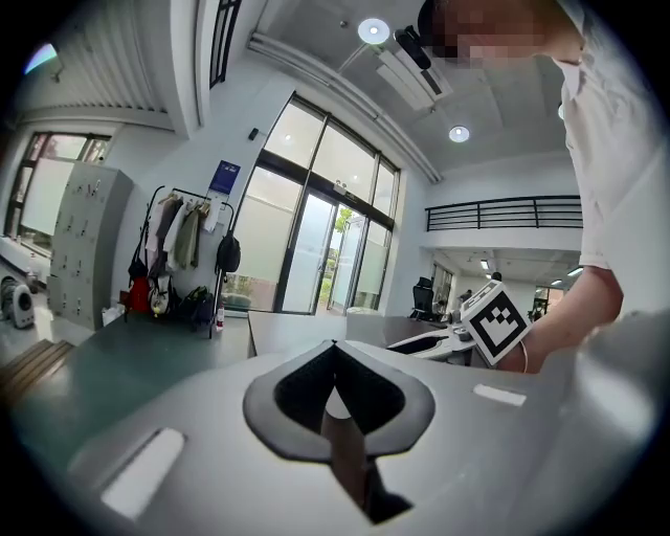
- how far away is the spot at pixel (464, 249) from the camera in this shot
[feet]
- 11.8 feet.
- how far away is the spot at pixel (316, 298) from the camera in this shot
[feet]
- 9.5 feet.
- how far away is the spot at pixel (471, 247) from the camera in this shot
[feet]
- 10.7 feet.
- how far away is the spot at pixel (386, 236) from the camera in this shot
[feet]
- 13.0 feet.
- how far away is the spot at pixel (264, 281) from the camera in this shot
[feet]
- 7.9 feet.
